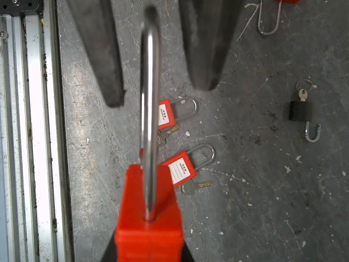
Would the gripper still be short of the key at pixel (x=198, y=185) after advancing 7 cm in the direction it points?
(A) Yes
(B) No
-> A
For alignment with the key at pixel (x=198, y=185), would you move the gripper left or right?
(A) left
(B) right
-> B
